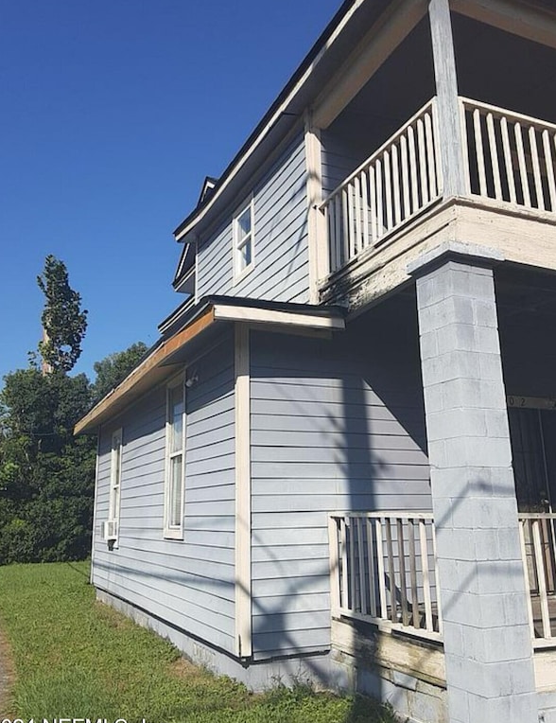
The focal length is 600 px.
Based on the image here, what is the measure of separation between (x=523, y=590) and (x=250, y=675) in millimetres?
2520

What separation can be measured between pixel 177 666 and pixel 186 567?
0.97 metres

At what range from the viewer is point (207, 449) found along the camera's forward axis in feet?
20.1

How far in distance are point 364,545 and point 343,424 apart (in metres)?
1.15

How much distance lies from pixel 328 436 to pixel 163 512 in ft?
9.81

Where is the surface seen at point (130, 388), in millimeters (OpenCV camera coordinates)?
(-2010, 367, 8157)

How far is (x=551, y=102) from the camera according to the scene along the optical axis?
6.58 metres

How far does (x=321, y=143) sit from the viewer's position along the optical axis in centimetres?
666

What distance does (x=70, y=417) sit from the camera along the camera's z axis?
1993 centimetres

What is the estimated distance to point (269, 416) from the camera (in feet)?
17.8

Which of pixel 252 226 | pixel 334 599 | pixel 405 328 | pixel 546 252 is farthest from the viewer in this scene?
pixel 252 226

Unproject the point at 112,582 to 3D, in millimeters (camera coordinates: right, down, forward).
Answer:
(-2789, 3732, 10107)

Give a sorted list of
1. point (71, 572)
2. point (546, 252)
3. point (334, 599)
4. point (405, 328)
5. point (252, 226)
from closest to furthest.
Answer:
point (546, 252) → point (334, 599) → point (405, 328) → point (252, 226) → point (71, 572)

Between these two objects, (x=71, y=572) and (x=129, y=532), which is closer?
(x=129, y=532)

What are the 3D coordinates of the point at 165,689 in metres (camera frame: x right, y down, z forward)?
(-0.95, 2.78, 5.07)

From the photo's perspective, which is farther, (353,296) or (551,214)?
(353,296)

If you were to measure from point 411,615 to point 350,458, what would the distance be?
1.46 meters

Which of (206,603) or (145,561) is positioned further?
(145,561)

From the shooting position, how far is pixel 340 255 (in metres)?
5.94

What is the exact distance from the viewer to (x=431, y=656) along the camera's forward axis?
13.1 ft

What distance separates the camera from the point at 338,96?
599 cm

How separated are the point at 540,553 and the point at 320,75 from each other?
472cm

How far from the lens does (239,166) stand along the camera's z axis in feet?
26.4
